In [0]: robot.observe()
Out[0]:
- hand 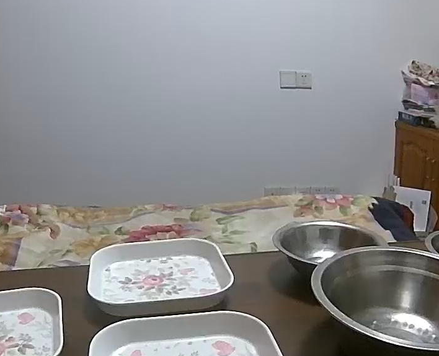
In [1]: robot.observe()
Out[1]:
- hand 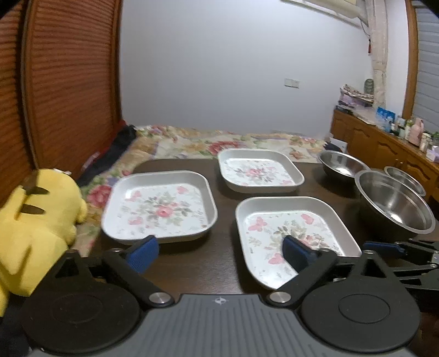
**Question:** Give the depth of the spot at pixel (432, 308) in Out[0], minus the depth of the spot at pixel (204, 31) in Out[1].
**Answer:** -3.6 feet.

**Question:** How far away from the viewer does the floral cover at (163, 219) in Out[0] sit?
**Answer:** 4.9 feet.

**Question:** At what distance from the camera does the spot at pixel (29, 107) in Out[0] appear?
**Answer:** 6.8 feet.

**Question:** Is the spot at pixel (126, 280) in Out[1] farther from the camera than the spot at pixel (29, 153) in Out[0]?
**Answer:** No.

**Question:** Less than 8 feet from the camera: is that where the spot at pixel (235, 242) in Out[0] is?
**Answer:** Yes.

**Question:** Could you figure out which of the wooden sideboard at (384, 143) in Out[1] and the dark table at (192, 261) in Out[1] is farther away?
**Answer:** The wooden sideboard.

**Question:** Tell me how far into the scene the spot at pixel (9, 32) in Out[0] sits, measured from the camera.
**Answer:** 6.5 feet.

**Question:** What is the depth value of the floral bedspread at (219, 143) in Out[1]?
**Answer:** 4.1 feet.

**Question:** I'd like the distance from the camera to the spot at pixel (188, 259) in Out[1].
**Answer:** 0.7 feet.

